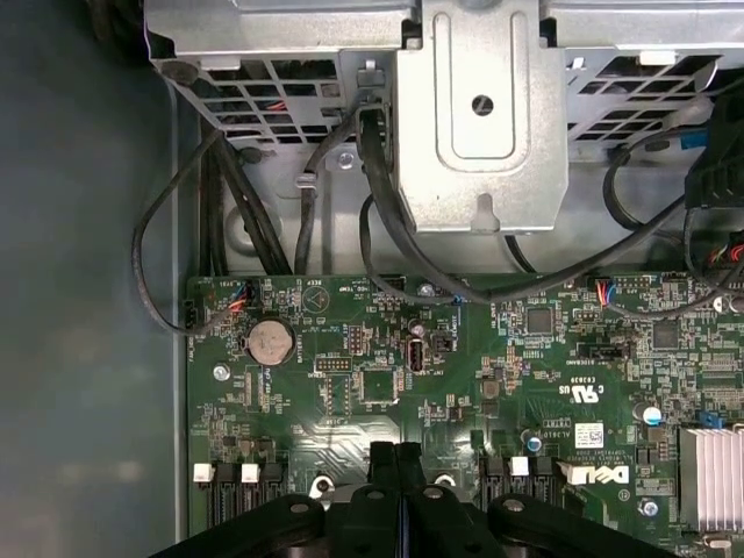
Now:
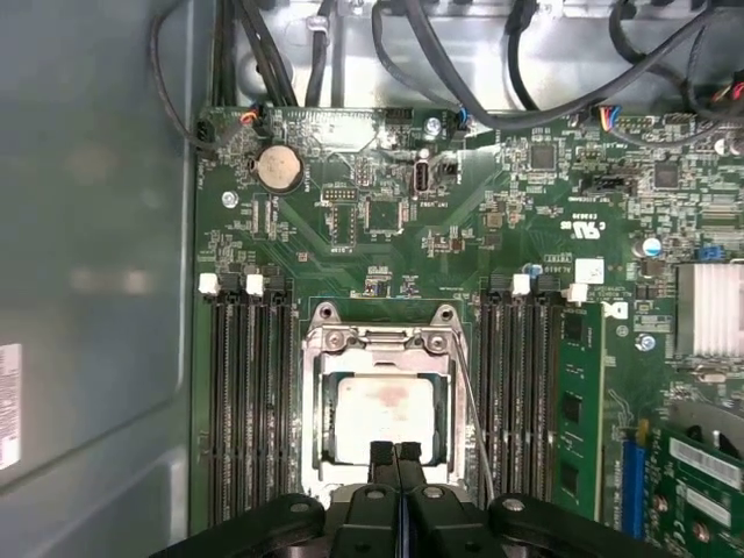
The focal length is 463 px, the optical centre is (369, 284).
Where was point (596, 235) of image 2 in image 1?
[595, 399]
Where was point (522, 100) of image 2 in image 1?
[517, 259]
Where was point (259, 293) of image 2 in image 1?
[255, 481]
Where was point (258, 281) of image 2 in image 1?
[253, 470]
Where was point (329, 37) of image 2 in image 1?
[318, 191]
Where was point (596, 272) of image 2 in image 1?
[596, 436]
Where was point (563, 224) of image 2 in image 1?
[561, 389]
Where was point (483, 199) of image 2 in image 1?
[479, 366]
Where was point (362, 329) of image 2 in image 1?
hidden
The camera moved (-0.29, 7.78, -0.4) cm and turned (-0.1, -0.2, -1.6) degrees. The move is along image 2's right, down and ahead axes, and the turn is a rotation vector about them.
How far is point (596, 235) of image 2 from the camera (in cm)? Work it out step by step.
Same point in image 1: (595, 399)
Lens distortion: small
Without the rotation = (595, 399) rotated by (0.1, 0.2, 1.6) degrees = (594, 405)
Disparity in y = 405 - 235 = 170 px
Pixels from centre = 405 - 284 = 121 px
Depth = (focal length · move down - pixels from centre · move ahead) / disparity = (463 · 7.78 - 121 · (-0.4)) / 170 = (3602.14 - (-48.4)) / 170 = 3650.54 / 170 = 21.5 cm
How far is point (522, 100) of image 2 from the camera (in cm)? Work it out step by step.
Same point in image 1: (517, 259)
Lens distortion: small
Without the rotation = (517, 259) rotated by (0.1, 0.2, 1.6) degrees = (519, 262)
Disparity in y = 262 - 100 = 162 px
Pixels from centre = 262 - 284 = -22 px
Depth = (focal length · move down - pixels from centre · move ahead) / disparity = (463 · 7.78 - (-22) · (-0.4)) / 162 = (3602.14 - 8.8) / 162 = 3593.34 / 162 = 22.2 cm
